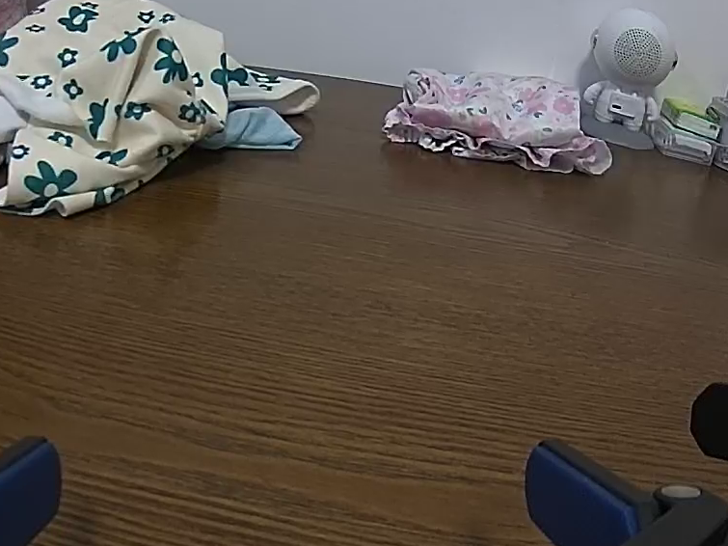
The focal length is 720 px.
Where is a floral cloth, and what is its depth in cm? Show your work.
Pixel: (524, 120)
Edges: (391, 110), (579, 126)
Span in pixels = sqrt((579 - 391)^2 + (126 - 110)^2) = 189 px
Actual span: about 14.4 cm
Depth = focal length * actual span / span in pixels = 720 * 14.4 / 189 = 54.9 cm
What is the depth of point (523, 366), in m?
0.280
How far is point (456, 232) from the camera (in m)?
0.392
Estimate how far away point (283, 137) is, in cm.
48.5
